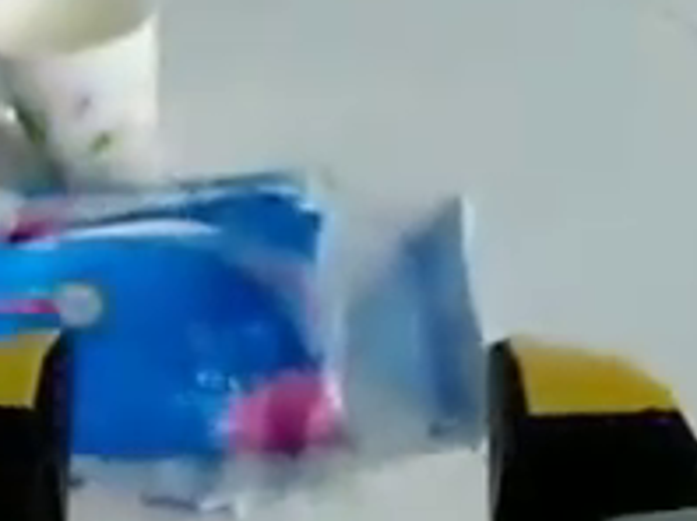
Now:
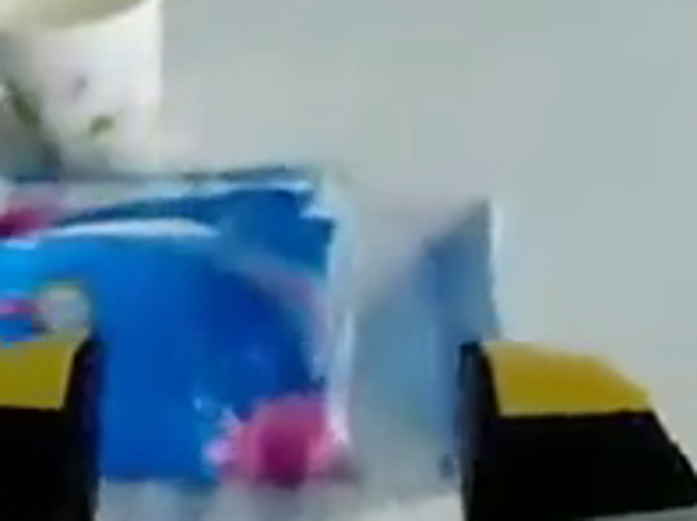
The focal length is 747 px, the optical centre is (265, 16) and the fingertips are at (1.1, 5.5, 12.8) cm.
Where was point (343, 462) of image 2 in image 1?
[339, 428]
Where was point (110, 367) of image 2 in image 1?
[84, 368]
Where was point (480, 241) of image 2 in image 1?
[453, 235]
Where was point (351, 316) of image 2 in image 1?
[341, 302]
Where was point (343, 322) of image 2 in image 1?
[333, 307]
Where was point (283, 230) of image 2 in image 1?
[278, 224]
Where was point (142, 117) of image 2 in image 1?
[140, 134]
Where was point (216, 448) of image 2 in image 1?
[223, 421]
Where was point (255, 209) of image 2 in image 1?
[250, 209]
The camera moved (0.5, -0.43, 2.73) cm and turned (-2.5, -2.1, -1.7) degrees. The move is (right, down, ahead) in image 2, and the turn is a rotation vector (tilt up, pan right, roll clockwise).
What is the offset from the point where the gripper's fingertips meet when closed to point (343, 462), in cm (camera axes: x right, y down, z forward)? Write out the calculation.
In image 1: (339, 428)
Lens distortion: too large to triangulate
Depth by eye ≈ 17.2 cm
Right of the camera ≈ 2.1 cm
Down from the camera ≈ 11.9 cm
From the fingertips = (right, down, depth) − fingertips = (2.1, 11.9, 17.2) − (1.1, 5.5, 12.8) = (1.0, 6.4, 4.4) cm
Between the fingers? no
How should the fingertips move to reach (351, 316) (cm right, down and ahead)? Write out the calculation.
In image 1: (341, 302)
Lens distortion: large, but it has little effect on this depth
Without the rotation = (341, 302) rotated by (2.5, 2.1, 1.7) degrees = (359, 269)
Parallax in y = 269 − 316 = -47 px
Pixels from centre = 269 − 16 = 253 px
Depth = (focal length × move down − pixels from centre × move ahead) ÷ parallax = (747 × (-0.43) − 253 × 2.73) ÷ (-47) = (-321.21 − 690.69) ÷ (-47) = -1011.9 ÷ (-47) = 21.5 cm
Right of the camera ≈ 2.6 cm
Down from the camera ≈ 9.2 cm
From the fingertips = (right, down, depth) − fingertips = (2.6, 9.2, 21.5) − (1.1, 5.5, 12.8) = (1.5, 3.7, 8.7) cm
Between the fingers? no
